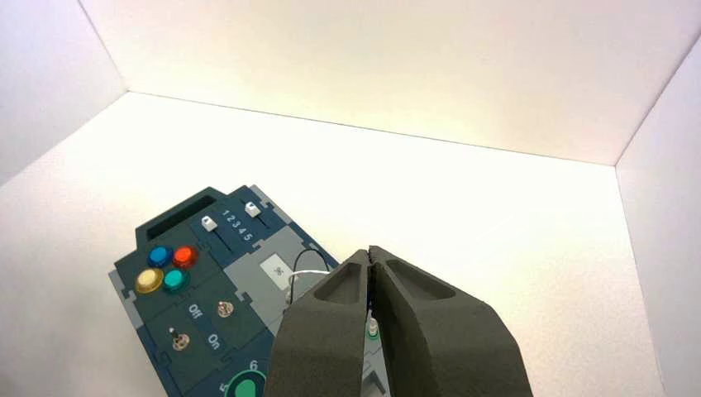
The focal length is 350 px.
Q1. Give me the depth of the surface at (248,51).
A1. 70.7 centimeters.

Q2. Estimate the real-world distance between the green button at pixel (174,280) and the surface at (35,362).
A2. 22.7 centimeters.

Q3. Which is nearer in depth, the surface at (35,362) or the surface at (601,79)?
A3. The surface at (35,362).

